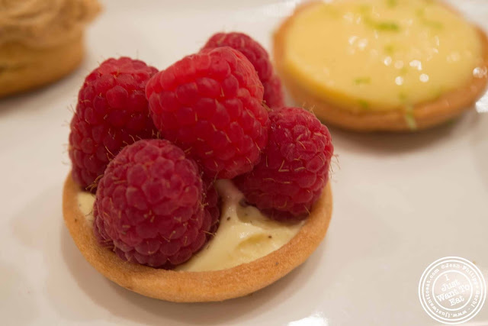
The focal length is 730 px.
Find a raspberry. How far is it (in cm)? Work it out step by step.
Position in the image: (108, 115)
Edges: (79, 184), (134, 60)
Apparent size = sqrt((134 - 79)^2 + (184 - 60)^2) = 136 px
Actual size: about 2.5 cm
Distance = focal length * actual size / apparent size = 730 * 2.5 / 136 = 13.4 cm
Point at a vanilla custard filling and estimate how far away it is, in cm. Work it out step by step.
Position in the image: (230, 232)
Edges: (81, 211), (293, 237)
Apparent size = sqrt((293 - 81)^2 + (237 - 211)^2) = 214 px
Actual size: about 4.0 cm
Distance = focal length * actual size / apparent size = 730 * 4.0 / 214 = 13.6 cm
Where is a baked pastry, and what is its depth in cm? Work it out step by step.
Position in the image: (195, 280)
Edges: (83, 255), (305, 259)
Apparent size = sqrt((305 - 83)^2 + (259 - 255)^2) = 222 px
Actual size: about 4.1 cm
Distance = focal length * actual size / apparent size = 730 * 4.1 / 222 = 13.5 cm
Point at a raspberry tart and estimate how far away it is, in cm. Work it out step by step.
Position in the image: (196, 179)
Edges: (70, 150), (331, 211)
Apparent size = sqrt((331 - 70)^2 + (211 - 150)^2) = 268 px
Actual size: about 4.9 cm
Distance = focal length * actual size / apparent size = 730 * 4.9 / 268 = 13.3 cm
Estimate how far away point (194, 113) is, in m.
0.125
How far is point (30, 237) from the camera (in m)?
0.153
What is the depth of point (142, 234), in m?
0.124
